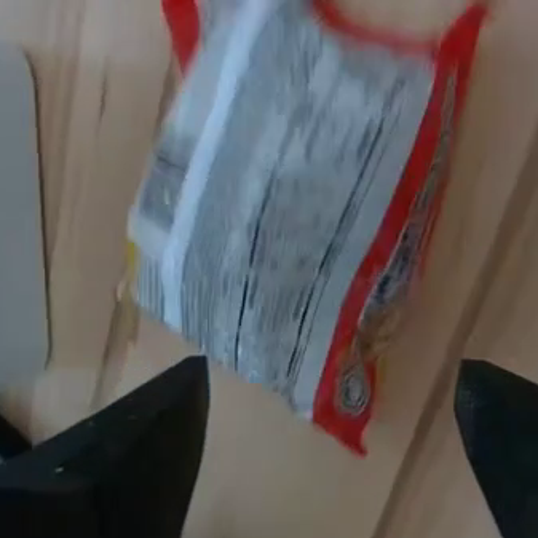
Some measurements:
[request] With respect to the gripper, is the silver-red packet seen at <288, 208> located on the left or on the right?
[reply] Left.
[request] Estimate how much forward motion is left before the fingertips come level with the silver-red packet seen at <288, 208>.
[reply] 4.1 cm.
